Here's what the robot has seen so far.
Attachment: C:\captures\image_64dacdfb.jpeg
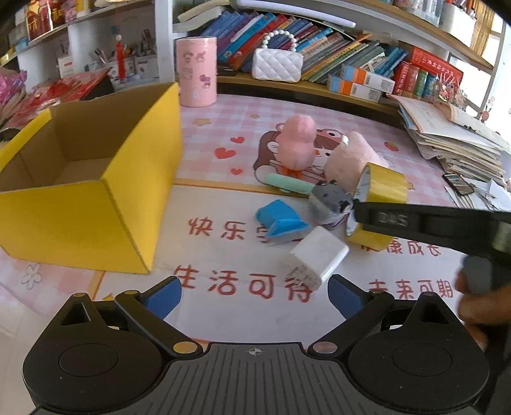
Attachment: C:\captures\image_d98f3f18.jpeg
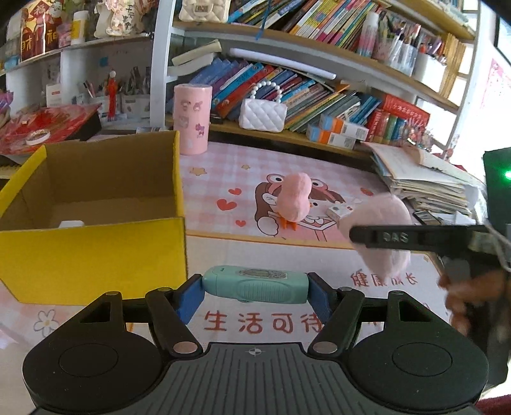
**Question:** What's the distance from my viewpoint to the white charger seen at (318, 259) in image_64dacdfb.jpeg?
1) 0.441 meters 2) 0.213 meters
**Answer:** 2

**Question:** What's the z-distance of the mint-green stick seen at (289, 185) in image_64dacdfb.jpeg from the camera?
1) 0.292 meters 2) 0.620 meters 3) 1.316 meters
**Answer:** 1

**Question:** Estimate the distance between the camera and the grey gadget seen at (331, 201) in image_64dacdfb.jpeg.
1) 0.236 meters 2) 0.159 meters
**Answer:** 1

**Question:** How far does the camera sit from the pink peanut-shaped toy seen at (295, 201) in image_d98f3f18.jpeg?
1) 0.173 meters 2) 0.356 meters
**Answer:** 2

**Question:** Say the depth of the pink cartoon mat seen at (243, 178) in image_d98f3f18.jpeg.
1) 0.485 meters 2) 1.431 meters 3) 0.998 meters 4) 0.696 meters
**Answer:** 1

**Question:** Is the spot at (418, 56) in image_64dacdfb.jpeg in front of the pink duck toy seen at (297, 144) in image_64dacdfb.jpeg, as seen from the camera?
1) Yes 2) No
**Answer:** 2

